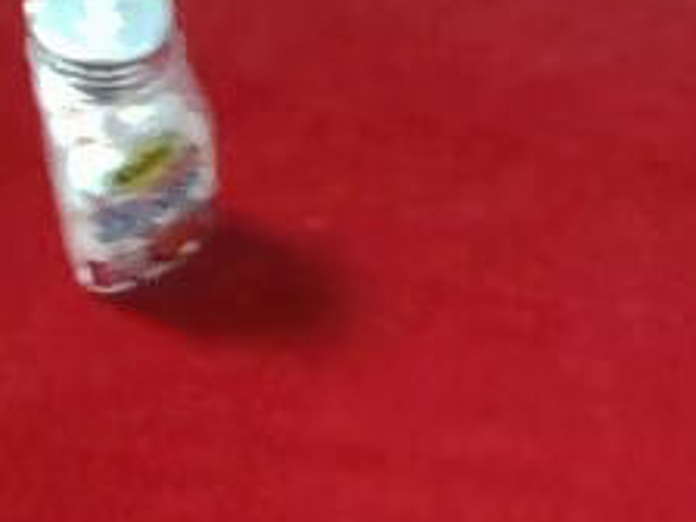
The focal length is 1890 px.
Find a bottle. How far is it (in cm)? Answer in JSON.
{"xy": [128, 135], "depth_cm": 44.4}
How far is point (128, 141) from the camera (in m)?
0.45
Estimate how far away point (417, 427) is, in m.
0.48
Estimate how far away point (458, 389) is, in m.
0.49
